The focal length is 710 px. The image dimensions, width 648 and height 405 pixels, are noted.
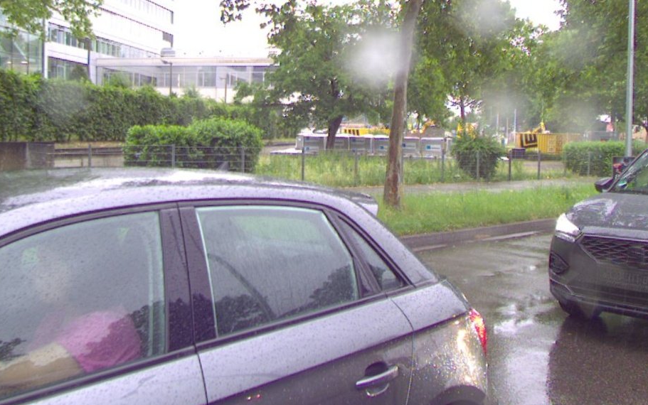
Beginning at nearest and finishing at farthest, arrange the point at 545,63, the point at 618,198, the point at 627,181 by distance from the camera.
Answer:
the point at 618,198 < the point at 627,181 < the point at 545,63

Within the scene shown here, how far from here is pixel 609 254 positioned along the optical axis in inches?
233

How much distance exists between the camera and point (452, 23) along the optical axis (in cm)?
1550

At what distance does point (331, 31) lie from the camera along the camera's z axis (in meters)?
32.8

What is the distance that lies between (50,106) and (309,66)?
15629 millimetres

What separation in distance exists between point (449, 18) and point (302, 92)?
74.9 feet

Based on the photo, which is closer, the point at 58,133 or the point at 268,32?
the point at 268,32

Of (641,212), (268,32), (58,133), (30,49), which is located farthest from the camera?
(30,49)

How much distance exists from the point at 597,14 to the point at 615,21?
2.08 meters

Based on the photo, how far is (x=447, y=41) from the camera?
622 inches

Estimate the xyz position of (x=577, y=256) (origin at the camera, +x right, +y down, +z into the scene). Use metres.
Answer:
(2.01, 0.40, 5.91)

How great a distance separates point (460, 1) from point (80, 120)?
41.4ft

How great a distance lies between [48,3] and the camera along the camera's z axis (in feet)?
89.3

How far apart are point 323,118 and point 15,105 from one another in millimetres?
22398

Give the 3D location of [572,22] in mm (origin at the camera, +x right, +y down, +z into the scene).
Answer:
(8734, -6163, 25416)

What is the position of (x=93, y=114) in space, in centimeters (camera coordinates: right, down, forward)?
(-767, -284, 2274)

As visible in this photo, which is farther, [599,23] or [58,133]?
[599,23]

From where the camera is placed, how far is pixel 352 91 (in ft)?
106

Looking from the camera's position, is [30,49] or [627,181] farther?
[30,49]

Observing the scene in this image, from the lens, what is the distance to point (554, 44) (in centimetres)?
2871

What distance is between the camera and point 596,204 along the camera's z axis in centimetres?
623

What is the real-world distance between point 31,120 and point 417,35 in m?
11.0

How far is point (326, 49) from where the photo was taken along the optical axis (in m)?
34.7
